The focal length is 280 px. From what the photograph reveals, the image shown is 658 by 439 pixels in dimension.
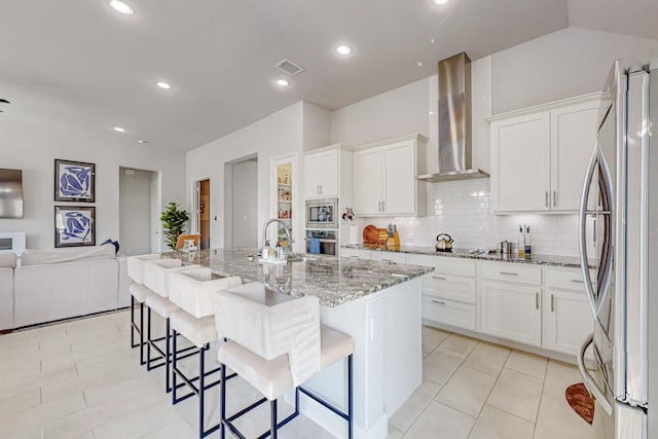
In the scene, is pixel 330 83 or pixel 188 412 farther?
pixel 330 83

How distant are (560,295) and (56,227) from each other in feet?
26.8

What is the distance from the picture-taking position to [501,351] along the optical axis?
2.73m

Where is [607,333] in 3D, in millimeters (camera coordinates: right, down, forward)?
(1030, 423, 1054)

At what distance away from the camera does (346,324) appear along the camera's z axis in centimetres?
163

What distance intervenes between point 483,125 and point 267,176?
3349mm

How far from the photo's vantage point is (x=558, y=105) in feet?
8.44

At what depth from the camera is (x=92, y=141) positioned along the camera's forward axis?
243 inches

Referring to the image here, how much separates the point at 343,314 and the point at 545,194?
7.63ft

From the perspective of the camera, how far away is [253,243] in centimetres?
688

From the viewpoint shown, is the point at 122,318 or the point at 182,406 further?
the point at 122,318

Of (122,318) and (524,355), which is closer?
(524,355)

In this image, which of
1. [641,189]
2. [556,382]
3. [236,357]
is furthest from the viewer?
[556,382]

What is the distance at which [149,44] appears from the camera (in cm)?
292

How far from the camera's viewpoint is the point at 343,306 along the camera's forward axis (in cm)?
164

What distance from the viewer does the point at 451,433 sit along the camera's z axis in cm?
170

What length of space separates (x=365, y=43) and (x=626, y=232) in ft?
9.21

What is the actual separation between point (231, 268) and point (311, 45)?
7.89 feet

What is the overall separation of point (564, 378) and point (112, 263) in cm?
504

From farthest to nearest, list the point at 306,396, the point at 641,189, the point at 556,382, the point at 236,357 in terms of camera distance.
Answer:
the point at 556,382 > the point at 306,396 > the point at 236,357 > the point at 641,189

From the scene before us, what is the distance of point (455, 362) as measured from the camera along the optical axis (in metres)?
2.52

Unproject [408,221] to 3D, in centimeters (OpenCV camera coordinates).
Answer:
(109, 3, 389)

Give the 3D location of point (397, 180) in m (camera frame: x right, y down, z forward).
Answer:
(0.88, -0.50, 3.67)
